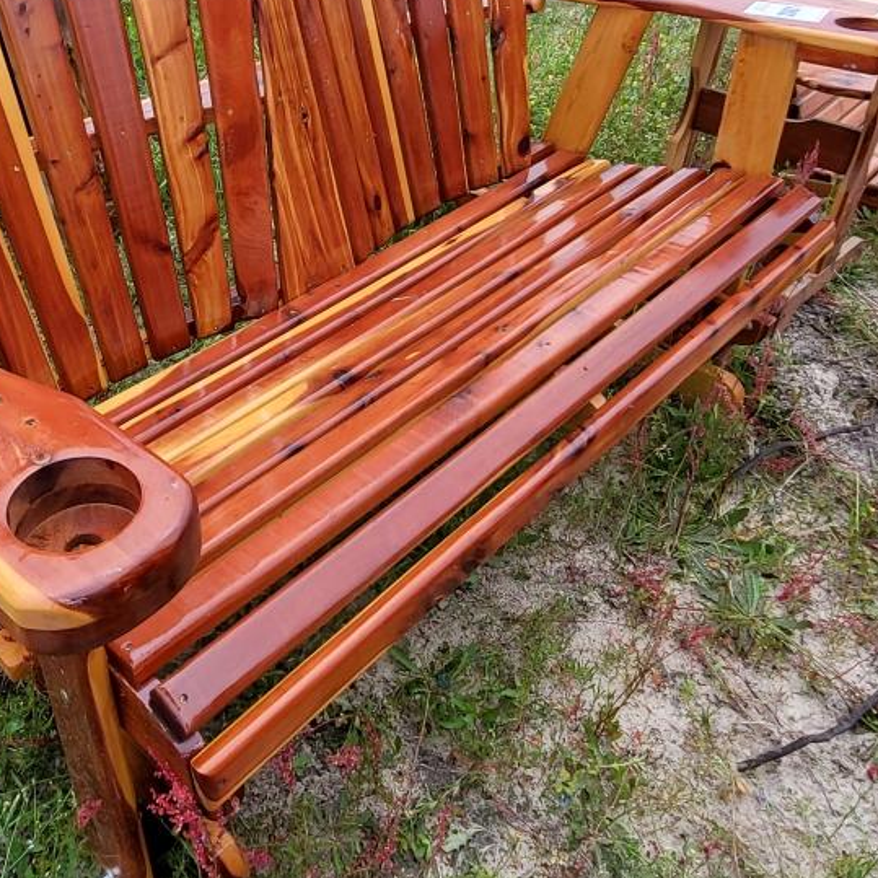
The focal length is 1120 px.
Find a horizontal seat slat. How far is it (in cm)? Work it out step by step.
Location: (497, 515)
Edge pixels: (202, 790), (813, 210)
Span in the image = sqrt((813 - 202)^2 + (790 - 210)^2) = 842 px
Physical span: about 83.3 cm
Distance = focal length * physical span / span in the image = 1120 * 83.3 / 842 = 110.8 cm
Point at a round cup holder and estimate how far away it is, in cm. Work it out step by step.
Location: (74, 504)
Edge pixels: (7, 522), (139, 487)
Span in the image = sqrt((139 - 7)^2 + (522 - 487)^2) = 137 px
Physical span: about 8.9 cm
Distance = focal length * physical span / span in the image = 1120 * 8.9 / 137 = 72.8 cm
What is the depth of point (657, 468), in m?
1.698
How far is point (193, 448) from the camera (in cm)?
117.2
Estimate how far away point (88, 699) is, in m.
0.936
